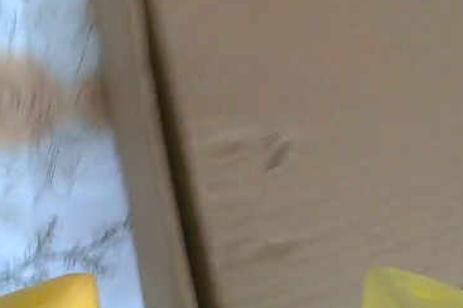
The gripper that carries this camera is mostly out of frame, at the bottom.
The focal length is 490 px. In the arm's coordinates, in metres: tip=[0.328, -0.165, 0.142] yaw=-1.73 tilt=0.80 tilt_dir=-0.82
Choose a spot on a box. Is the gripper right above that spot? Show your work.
Box: at (337, 109)
Going straight down, the gripper lands at: (64, 241)
Gap right in the image ≈ 0.085 m
Gap up in the image ≈ 0.050 m
Image right, in the arm's axes = (cos(yaw), sin(yaw)) = (cos(-1.73), sin(-1.73)) = (-0.159, -0.987)
Image up, in the arm's axes = (-sin(yaw), cos(yaw)) = (0.987, -0.159)
Move = gap right · image right + gap up · image up = 0.085 · (-0.159, -0.987) + 0.050 · (0.987, -0.159) = (0.036, -0.092) m
New position = tip + move = (0.328, -0.165) + (0.036, -0.092) = (0.364, -0.257) m
Distance to move = √(0.036² + (-0.092)²) = 0.099 m
Lined up (within 0.02 m)? 0.099 ≥ 0.02, so no
